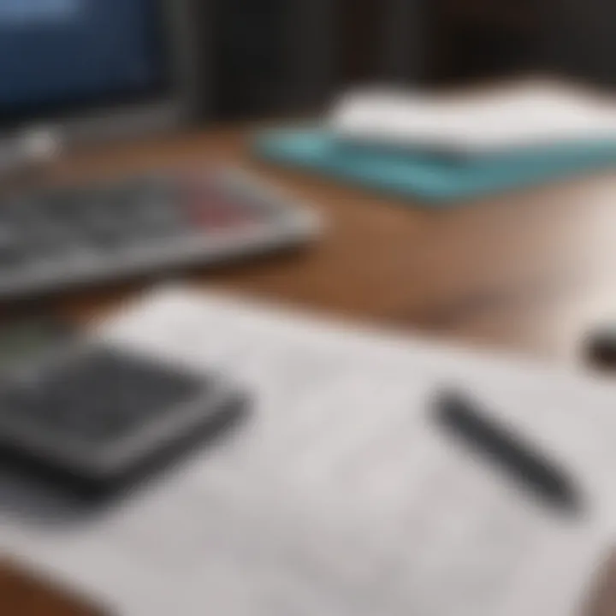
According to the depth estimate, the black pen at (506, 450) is 1105 mm from the camera.
